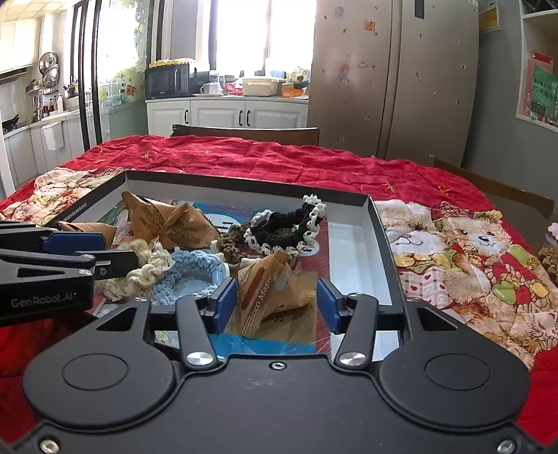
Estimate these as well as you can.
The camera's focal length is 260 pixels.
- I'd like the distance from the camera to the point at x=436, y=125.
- Somewhere near 4 feet.
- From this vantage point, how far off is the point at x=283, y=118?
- 5 feet, roughly.
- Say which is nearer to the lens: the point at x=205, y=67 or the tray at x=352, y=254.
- The tray at x=352, y=254.
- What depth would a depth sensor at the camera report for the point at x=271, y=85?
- Somewhere near 6 feet.
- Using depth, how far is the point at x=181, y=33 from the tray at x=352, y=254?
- Roughly 8 feet in a straight line.
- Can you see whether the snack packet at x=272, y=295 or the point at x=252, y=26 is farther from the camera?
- The farther one is the point at x=252, y=26.
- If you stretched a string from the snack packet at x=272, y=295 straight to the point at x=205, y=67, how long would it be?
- Looks like 7 feet.
